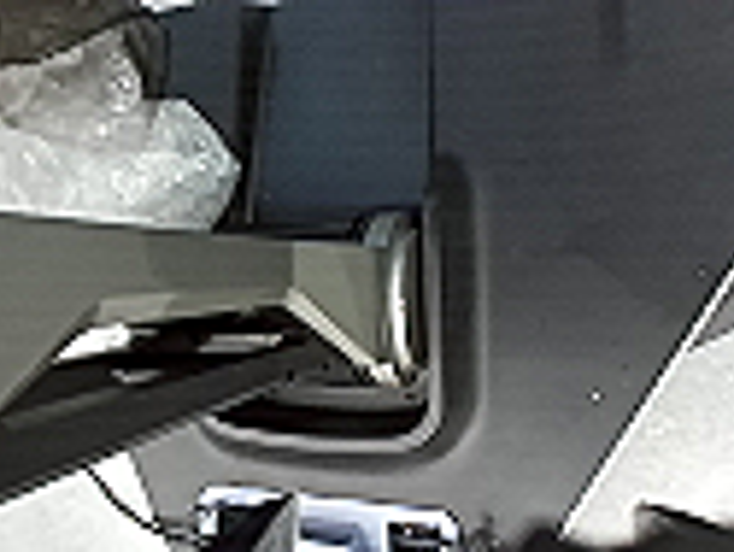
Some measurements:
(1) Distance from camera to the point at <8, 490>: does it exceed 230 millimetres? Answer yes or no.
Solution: No.
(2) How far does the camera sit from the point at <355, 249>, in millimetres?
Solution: 301
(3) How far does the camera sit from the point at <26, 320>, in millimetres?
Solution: 134
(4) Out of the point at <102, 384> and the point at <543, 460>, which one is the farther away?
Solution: point at <543, 460>
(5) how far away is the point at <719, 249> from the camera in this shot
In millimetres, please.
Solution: 329
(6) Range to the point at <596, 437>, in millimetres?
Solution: 352
